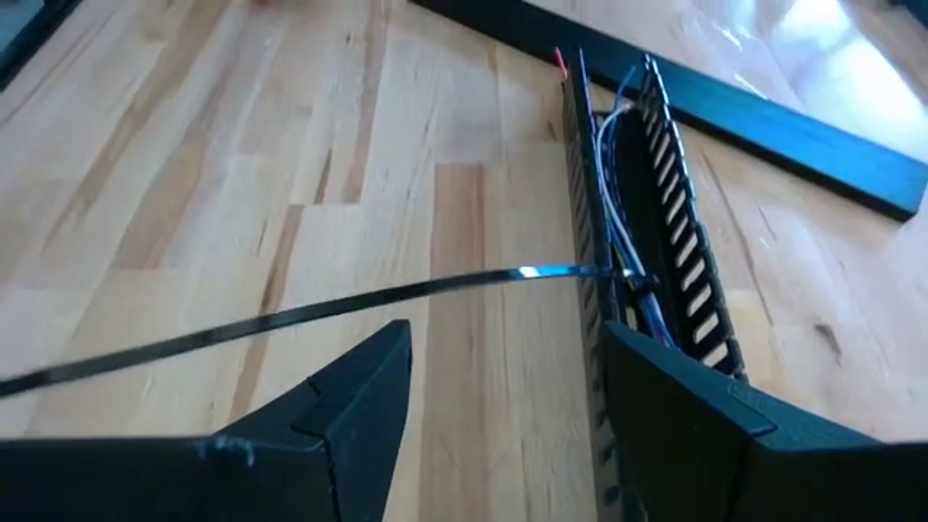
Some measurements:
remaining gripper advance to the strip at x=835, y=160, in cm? 20.6 cm
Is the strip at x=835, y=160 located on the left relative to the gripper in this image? no
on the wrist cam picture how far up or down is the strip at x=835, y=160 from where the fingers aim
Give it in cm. up by 1.2 cm
